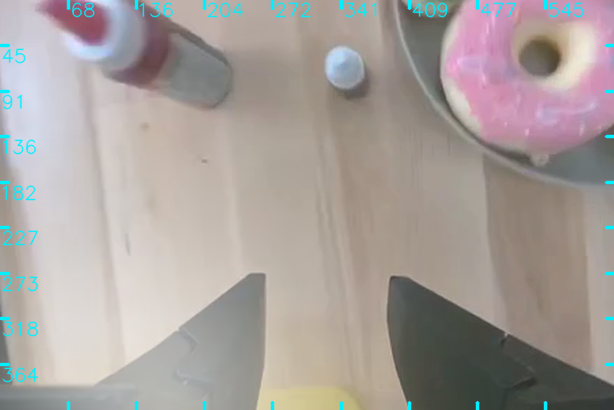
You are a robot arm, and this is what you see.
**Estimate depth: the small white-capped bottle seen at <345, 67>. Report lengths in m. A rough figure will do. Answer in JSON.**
{"estimate_m": 0.20}

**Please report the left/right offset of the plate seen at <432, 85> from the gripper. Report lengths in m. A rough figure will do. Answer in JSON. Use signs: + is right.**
{"right_m": 0.05}

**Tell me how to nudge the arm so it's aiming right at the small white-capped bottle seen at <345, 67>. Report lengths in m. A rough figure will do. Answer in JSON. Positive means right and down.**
{"right_m": 0.01, "down_m": -0.05}

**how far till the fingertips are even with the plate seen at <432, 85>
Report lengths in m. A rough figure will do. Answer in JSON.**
{"estimate_m": 0.12}

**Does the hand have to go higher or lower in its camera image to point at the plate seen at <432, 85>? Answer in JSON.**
{"estimate": "up"}

